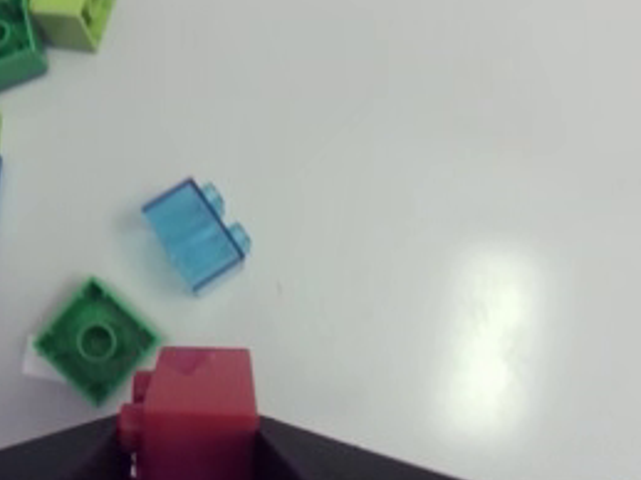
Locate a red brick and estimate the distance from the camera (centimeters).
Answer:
(196, 397), 8.9 centimeters

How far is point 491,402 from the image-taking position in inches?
8.10

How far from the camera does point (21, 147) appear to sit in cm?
19.6

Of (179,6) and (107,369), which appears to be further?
(179,6)

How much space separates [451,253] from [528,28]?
0.12 m

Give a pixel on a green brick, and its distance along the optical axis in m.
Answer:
(92,337), 0.174 m

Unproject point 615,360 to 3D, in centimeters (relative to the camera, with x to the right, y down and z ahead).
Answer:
(13.0, 4.8, 21.7)

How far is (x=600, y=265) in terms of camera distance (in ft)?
0.73

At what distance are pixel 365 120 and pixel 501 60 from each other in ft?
0.24

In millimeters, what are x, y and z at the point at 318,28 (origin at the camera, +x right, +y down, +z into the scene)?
(2, -87, 221)

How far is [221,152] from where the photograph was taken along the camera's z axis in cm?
20.6

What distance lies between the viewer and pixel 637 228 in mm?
228

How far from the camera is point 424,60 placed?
225 millimetres

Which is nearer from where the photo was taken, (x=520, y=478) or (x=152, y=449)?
(x=152, y=449)

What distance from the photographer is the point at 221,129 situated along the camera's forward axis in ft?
0.68

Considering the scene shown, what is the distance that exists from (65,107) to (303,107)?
0.09 meters

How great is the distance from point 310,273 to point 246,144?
53 mm

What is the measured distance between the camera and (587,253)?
22.2 centimetres

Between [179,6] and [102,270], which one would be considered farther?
[179,6]
